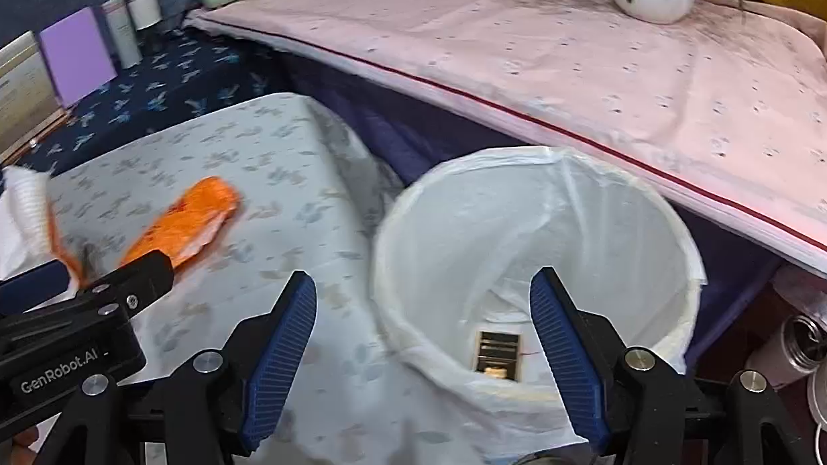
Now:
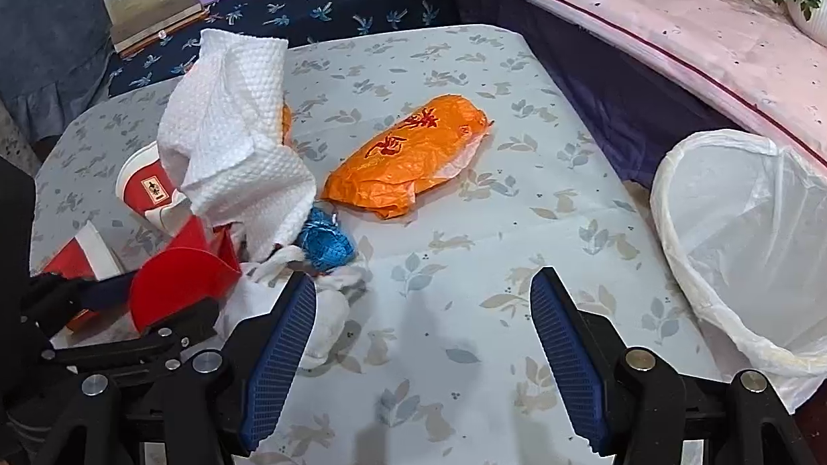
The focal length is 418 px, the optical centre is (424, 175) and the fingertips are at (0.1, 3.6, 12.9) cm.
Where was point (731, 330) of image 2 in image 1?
[431, 370]
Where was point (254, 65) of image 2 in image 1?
[26, 194]
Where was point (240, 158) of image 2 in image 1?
[19, 264]
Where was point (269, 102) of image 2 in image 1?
[38, 220]
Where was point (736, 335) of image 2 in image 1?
[439, 372]
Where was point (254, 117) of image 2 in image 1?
[31, 231]
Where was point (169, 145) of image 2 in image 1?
out of view
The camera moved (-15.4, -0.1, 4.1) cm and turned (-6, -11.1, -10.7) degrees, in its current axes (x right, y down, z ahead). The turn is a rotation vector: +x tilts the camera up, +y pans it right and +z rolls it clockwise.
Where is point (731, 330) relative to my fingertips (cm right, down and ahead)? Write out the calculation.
In image 1: (431, 370)
Lens distortion: too large to triangulate
Estimated depth ≈ 18.6 cm
Right of the camera ≈ 18.4 cm
Down from the camera ≈ 9.2 cm
Offset = (right, down, depth) − fingertips = (18.4, 9.2, 18.6) − (0.1, 3.6, 12.9) = (18.3, 5.6, 5.7) cm
Between the fingers? no
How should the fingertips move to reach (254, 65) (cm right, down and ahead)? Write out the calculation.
In image 1: (26, 194)
Lens distortion: too large to triangulate
Estimated depth ≈ 20.4 cm
Right of the camera ≈ -9.0 cm
Down from the camera ≈ -5.9 cm
Offset = (right, down, depth) − fingertips = (-9.0, -5.9, 20.4) − (0.1, 3.6, 12.9) = (-9.1, -9.5, 7.5) cm
Between the fingers? no
